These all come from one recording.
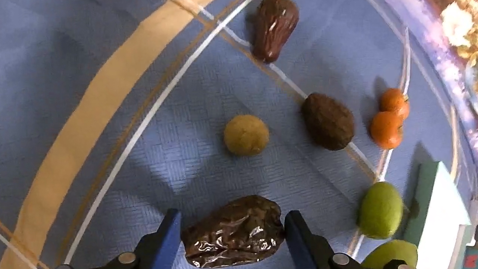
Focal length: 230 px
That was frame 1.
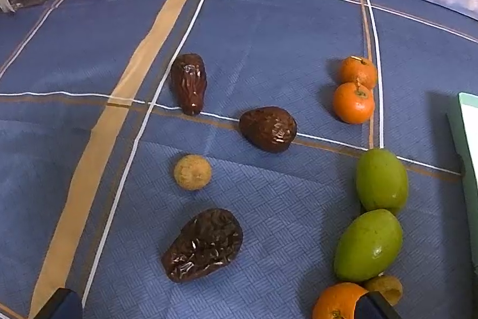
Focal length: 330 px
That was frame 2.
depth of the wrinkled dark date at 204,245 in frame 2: 19.8 centimeters.
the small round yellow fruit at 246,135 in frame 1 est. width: 2.7 centimeters.
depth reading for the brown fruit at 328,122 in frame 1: 14.5 centimeters.
